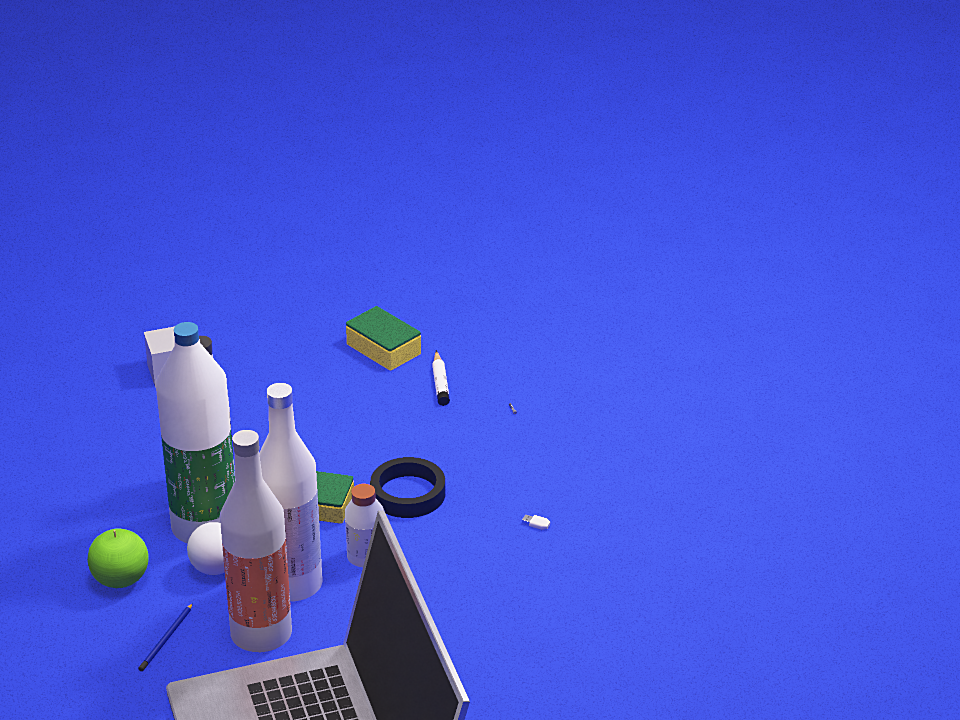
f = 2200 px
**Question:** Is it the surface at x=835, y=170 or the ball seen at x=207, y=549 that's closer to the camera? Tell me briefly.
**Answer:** The ball seen at x=207, y=549 is nearer.

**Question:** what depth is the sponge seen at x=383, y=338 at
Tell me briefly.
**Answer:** Maybe 3.16 m.

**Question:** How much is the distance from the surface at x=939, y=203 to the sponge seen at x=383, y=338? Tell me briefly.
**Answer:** roughly 0.98 m

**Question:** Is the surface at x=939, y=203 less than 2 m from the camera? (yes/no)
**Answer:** no

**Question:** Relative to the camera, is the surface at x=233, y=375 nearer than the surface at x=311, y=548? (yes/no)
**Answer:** no

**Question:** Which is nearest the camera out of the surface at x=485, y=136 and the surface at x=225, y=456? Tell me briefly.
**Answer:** Going with the surface at x=225, y=456.

